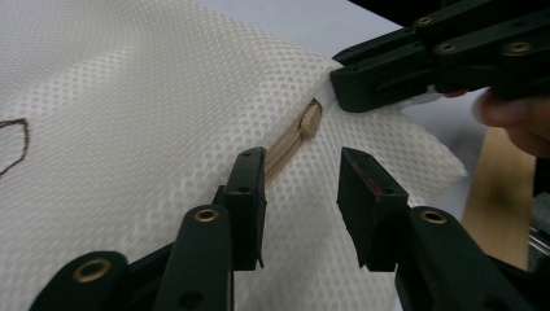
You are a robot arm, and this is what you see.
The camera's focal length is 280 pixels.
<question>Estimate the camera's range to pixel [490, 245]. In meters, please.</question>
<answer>0.159 m.</answer>
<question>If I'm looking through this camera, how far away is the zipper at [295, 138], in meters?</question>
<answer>0.137 m.</answer>
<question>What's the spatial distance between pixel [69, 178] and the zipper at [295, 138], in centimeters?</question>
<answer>10.4 cm.</answer>
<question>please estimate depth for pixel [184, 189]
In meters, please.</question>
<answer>0.096 m.</answer>
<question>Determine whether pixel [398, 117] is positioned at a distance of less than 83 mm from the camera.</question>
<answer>No.</answer>
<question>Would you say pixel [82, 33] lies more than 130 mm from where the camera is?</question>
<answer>Yes.</answer>
